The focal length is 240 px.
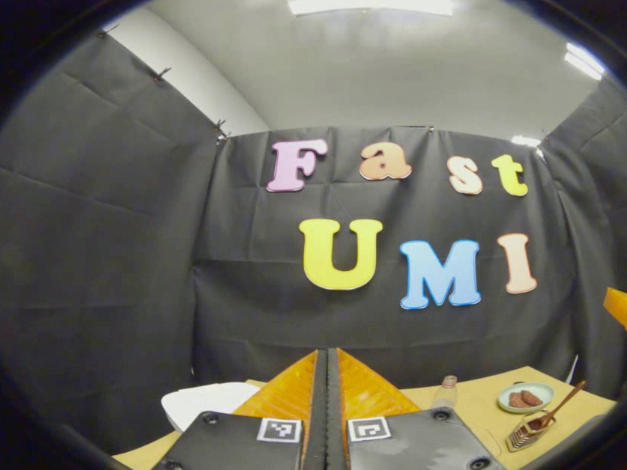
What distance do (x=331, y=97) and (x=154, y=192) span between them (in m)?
2.270

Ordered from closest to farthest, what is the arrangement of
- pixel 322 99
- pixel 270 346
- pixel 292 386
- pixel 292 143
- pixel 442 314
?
pixel 292 386, pixel 442 314, pixel 270 346, pixel 292 143, pixel 322 99

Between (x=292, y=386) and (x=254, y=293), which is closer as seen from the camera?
(x=292, y=386)

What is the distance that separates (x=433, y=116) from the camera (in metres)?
2.146

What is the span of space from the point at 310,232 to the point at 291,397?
0.942 meters

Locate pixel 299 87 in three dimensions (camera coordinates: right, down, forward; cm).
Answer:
(-18.3, -185.3, 218.3)

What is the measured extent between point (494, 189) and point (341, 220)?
793 mm

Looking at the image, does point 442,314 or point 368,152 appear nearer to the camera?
point 442,314

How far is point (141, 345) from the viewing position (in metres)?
0.668

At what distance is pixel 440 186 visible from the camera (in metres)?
0.974

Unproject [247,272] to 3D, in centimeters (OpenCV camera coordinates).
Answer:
(-29.1, 18.6, 101.2)

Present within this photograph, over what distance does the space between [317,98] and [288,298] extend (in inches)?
97.89

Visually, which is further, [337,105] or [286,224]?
[337,105]

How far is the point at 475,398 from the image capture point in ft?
1.613

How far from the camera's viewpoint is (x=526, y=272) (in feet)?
2.370

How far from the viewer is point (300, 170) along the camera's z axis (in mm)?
1170

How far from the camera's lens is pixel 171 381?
73.8 cm

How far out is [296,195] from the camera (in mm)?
1108

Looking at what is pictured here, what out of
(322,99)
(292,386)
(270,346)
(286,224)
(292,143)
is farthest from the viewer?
(322,99)

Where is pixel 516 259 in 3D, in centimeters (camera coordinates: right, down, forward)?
(88.5, 10.8, 76.4)

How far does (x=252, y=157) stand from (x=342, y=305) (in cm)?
99.5

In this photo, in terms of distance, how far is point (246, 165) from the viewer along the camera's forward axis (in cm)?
123.9

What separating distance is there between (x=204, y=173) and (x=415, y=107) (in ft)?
7.471
